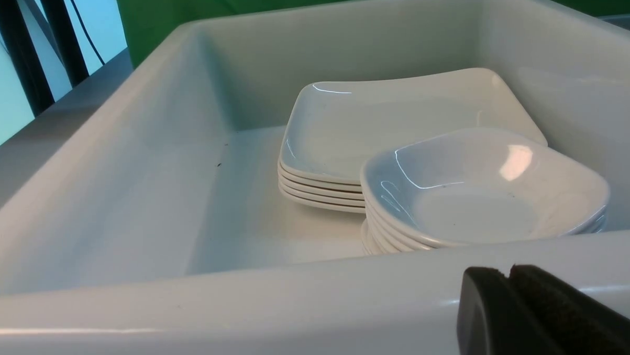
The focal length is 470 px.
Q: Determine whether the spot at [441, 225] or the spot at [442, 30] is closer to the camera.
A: spot at [441, 225]
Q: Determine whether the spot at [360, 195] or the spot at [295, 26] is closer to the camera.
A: spot at [360, 195]
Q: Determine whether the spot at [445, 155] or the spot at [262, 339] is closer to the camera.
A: spot at [262, 339]
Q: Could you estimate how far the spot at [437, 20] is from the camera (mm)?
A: 579
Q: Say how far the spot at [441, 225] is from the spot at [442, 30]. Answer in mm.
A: 375
